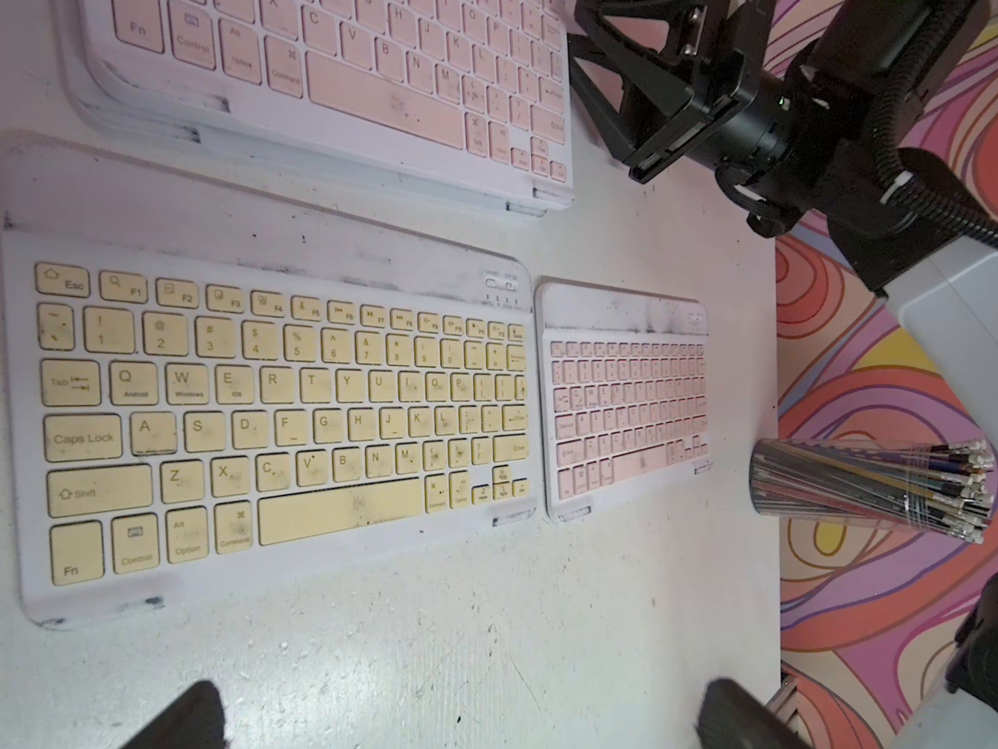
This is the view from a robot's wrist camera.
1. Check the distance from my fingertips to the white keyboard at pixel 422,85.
25.7 cm
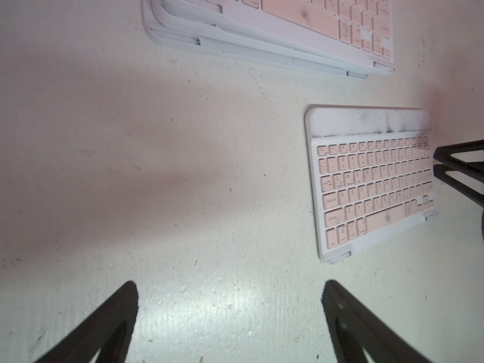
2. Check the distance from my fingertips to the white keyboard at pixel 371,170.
23.5 cm
